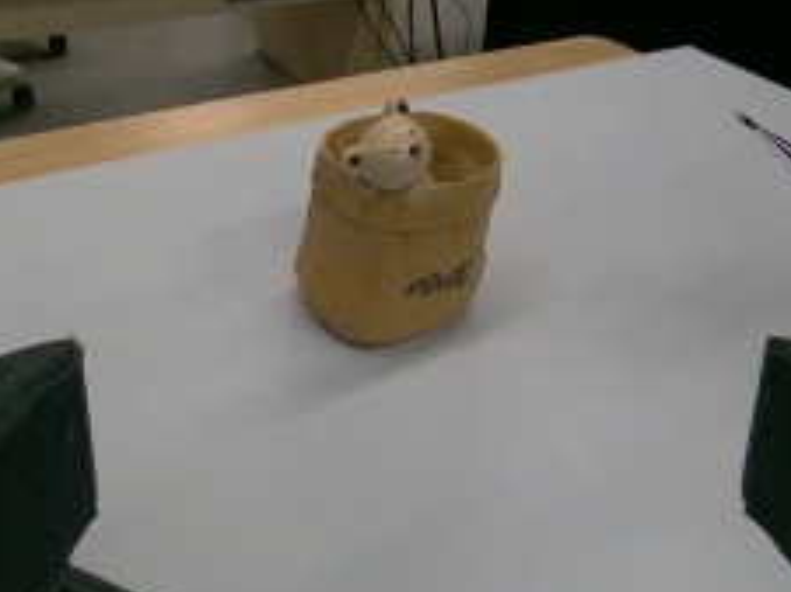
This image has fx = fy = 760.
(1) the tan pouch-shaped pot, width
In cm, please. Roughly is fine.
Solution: approximately 7 cm
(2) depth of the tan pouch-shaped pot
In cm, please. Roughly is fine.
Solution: approximately 30 cm
